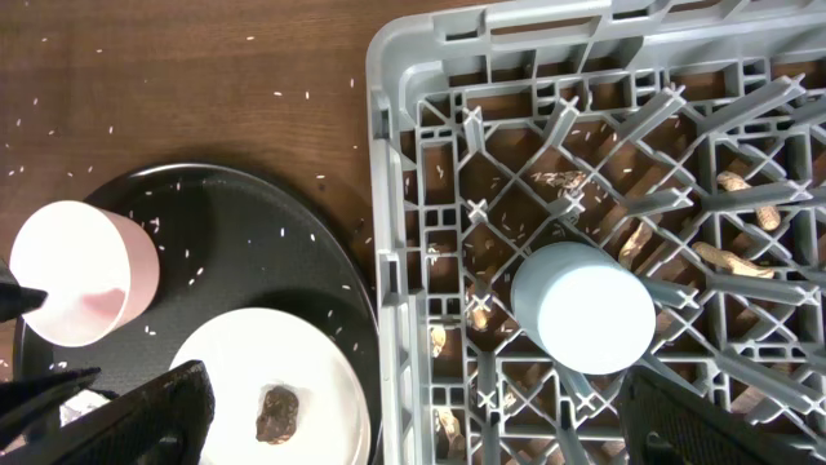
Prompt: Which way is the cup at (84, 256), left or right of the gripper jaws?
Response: Left, no doubt.

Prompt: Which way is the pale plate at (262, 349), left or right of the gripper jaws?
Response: Left, no doubt.

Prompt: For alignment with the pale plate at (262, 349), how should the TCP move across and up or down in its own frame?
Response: The gripper should go 12.5 centimeters left and 16.5 centimeters down.

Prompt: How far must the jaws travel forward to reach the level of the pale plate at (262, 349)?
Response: 20.6 centimeters from the fingertips.

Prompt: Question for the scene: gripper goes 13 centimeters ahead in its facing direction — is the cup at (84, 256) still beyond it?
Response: Yes

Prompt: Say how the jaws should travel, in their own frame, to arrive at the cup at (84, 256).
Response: Using the gripper's own axes, the move from the fingertips to the cup at (84, 256) is 29.7 centimeters left, 10.5 centimeters down and 25.9 centimeters forward.

